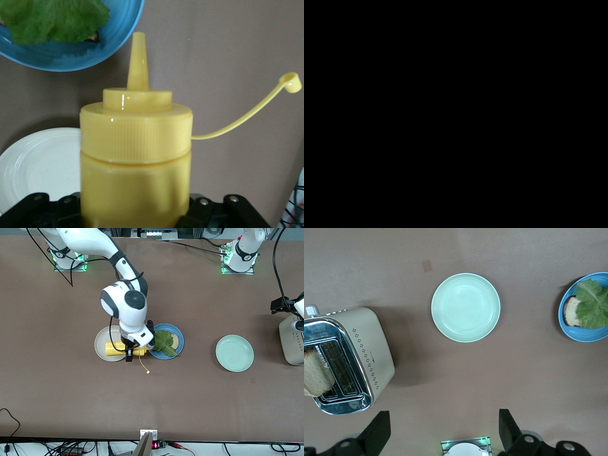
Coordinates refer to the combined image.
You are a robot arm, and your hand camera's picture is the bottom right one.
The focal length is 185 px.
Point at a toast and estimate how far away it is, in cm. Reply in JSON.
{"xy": [316, 372], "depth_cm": 42.3}
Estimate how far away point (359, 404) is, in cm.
46.3
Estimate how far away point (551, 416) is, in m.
0.675
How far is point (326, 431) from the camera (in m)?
0.729
